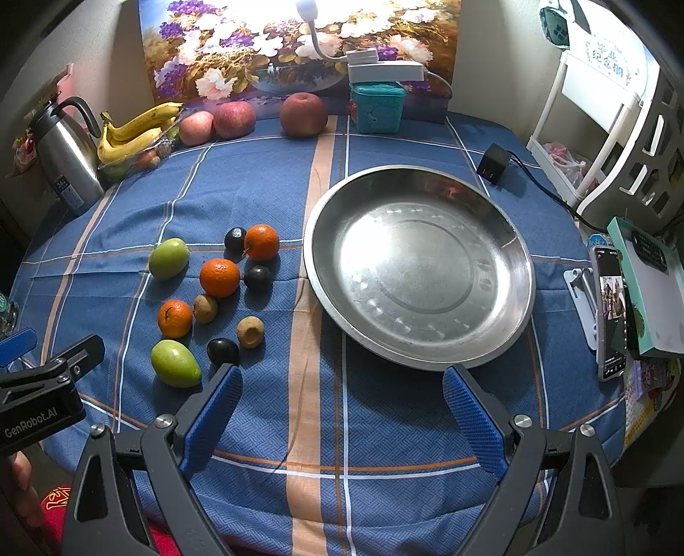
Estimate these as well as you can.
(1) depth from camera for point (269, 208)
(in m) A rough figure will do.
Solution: Point (269, 208) is at a depth of 0.29 m.
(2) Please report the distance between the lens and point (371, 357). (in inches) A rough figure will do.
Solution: Seen from the camera, point (371, 357) lies at a depth of 8 in.
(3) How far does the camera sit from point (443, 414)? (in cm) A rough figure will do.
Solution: The depth of point (443, 414) is 19 cm.
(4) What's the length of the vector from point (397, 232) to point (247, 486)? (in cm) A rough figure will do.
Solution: Straight-line distance, point (397, 232) to point (247, 486): 29 cm.
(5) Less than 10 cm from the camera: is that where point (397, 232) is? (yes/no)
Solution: no
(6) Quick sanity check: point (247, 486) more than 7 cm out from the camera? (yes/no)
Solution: yes
